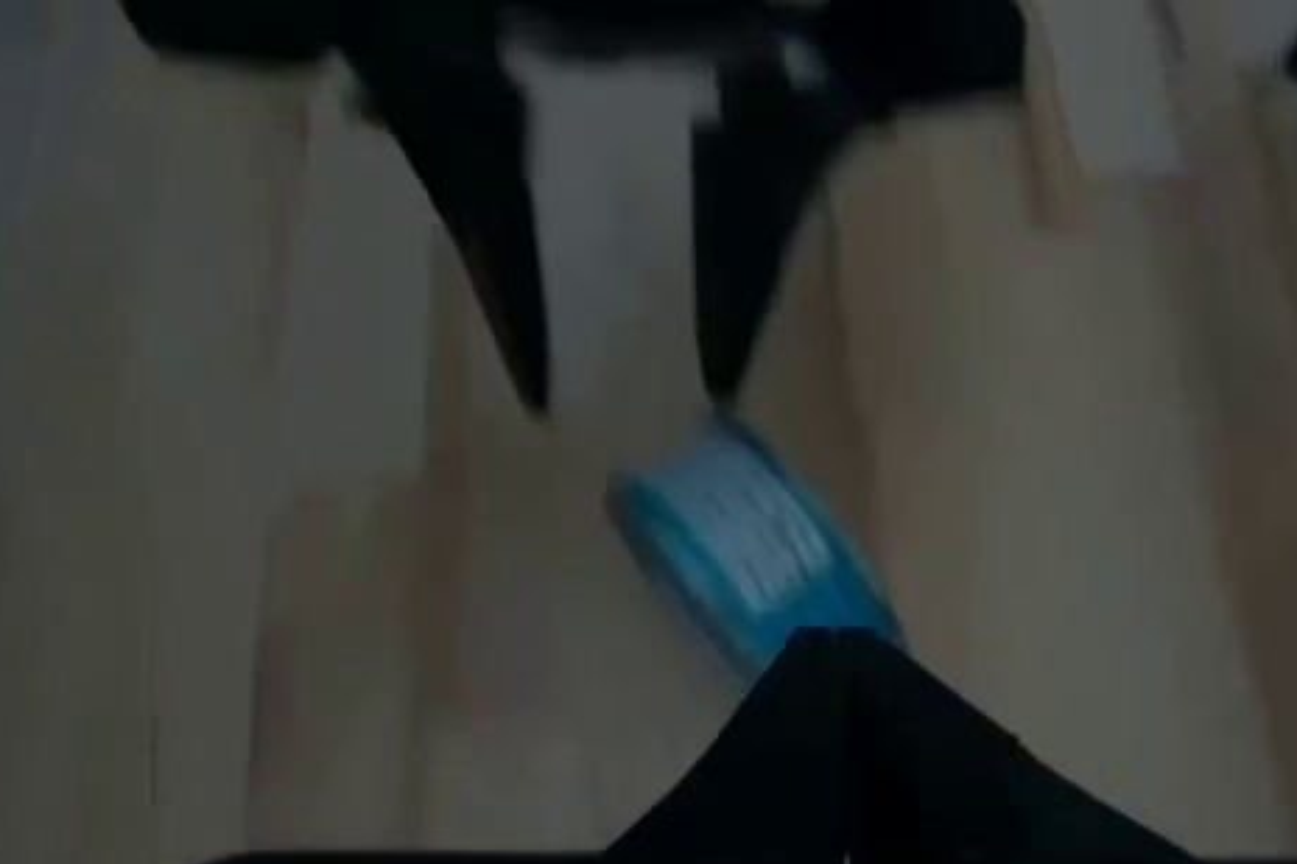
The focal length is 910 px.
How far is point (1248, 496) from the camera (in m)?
0.29
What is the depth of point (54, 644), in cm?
25.8
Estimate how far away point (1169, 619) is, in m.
0.28
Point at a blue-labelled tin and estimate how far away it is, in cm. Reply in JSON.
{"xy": [736, 543], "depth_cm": 19.2}
